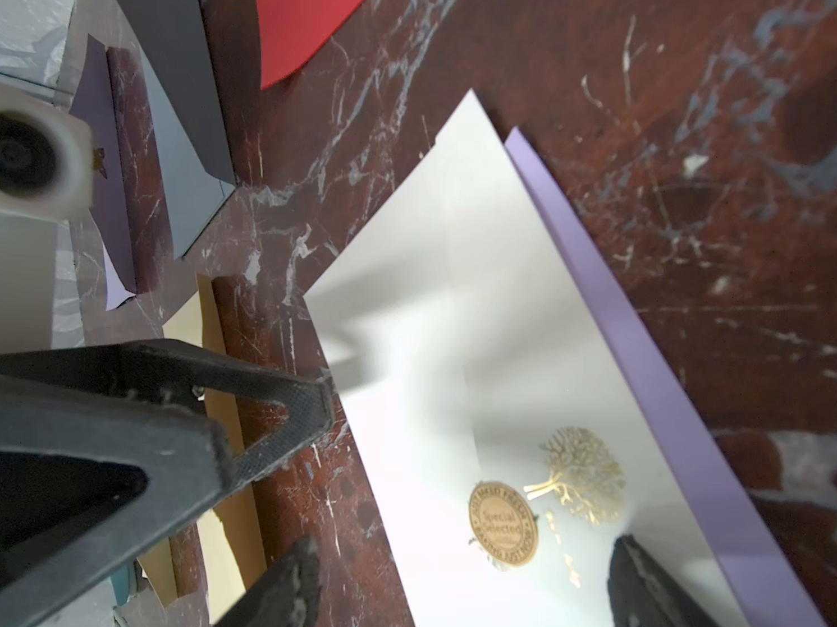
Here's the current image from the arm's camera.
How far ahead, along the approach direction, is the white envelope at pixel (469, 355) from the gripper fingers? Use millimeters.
44 millimeters.

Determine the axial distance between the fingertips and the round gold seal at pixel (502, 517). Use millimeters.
Something like 21 millimeters.

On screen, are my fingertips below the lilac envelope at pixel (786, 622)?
No.

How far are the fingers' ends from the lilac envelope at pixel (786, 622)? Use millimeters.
About 68 millimeters straight-line.

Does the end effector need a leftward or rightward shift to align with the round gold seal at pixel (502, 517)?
For the round gold seal at pixel (502, 517), it's right.

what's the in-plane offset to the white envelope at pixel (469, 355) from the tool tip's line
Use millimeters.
Correction is 1 millimeter right and 28 millimeters up.

